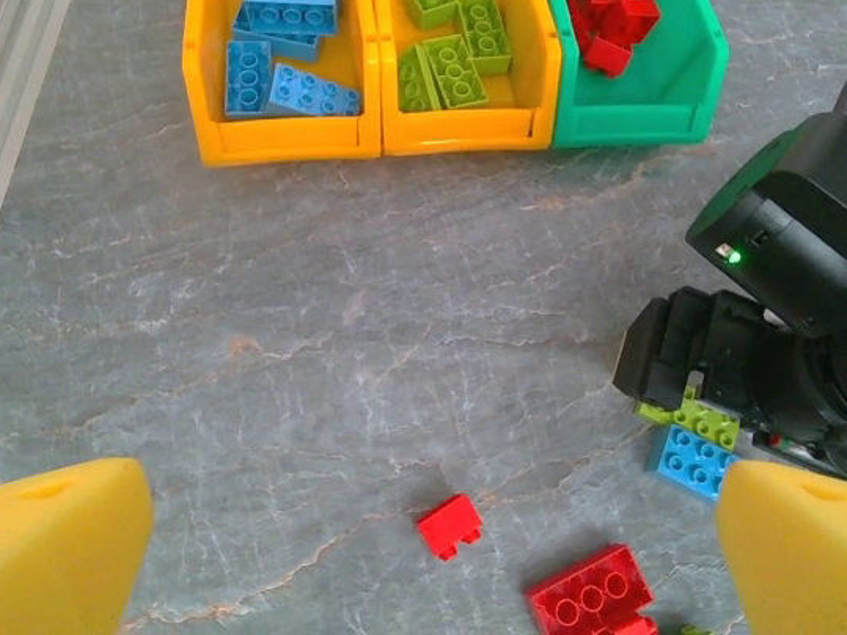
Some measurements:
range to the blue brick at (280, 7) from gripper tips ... 42.5 centimeters.
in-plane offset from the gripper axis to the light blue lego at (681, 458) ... 15.2 centimeters to the right, 19.9 centimeters down.
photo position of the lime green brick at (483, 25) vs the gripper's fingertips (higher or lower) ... Higher.
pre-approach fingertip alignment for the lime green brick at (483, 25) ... 3.8 centimeters to the right, 2.6 centimeters up.
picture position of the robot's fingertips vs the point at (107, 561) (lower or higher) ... Higher.
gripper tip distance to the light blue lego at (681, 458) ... 33.1 centimeters.
